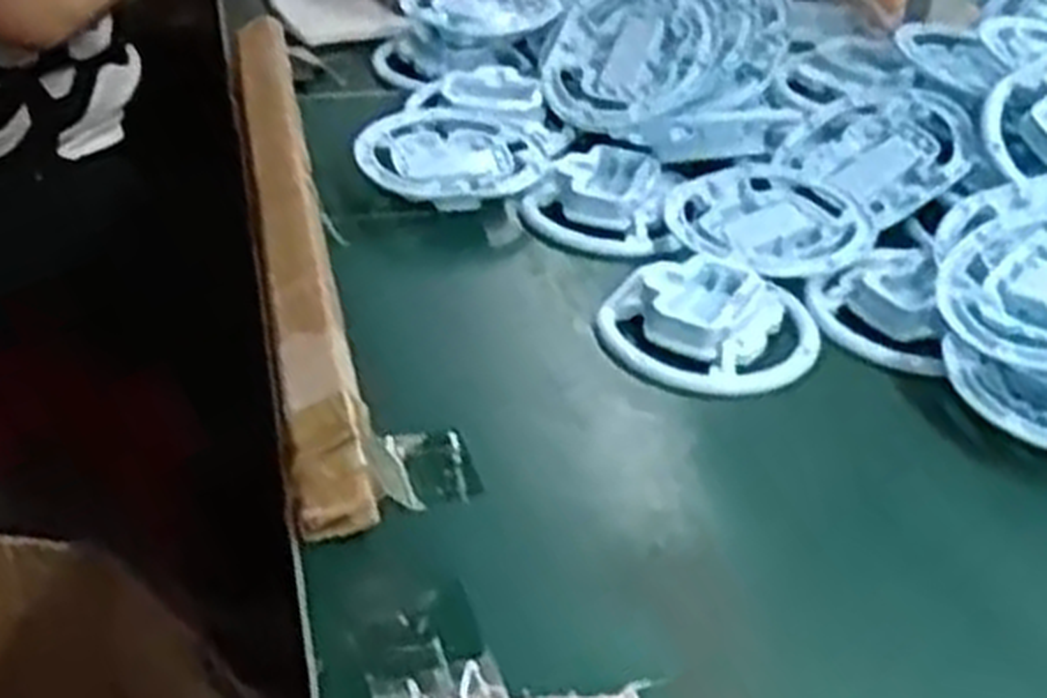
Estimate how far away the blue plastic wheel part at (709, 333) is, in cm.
62.4
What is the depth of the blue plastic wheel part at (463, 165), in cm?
74.5
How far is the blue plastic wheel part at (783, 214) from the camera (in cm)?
69.6
